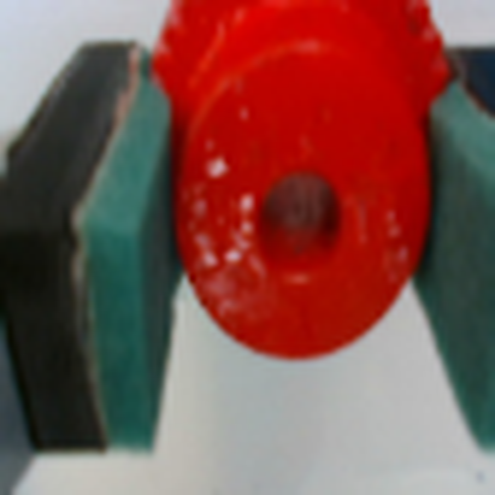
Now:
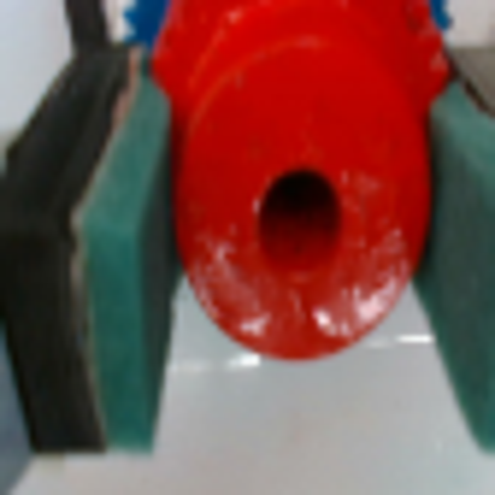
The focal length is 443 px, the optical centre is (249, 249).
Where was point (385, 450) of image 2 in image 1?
out of view
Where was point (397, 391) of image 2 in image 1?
[432, 453]
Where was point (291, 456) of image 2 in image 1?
out of view
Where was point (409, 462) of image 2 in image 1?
out of view
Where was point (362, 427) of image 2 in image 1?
[400, 483]
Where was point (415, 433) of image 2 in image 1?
[445, 483]
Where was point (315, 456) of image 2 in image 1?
out of view
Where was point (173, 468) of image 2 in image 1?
out of view
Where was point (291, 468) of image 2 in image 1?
out of view
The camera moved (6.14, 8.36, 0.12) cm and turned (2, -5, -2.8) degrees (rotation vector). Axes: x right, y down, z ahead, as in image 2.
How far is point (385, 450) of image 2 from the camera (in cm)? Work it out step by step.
Same point in image 1: out of view, so can't triangulate
Estimated depth ≈ 33.0 cm
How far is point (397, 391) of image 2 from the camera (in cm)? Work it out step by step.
Same point in image 1: (432, 453)
Lens distortion: too large to triangulate
Estimated depth ≈ 31.3 cm
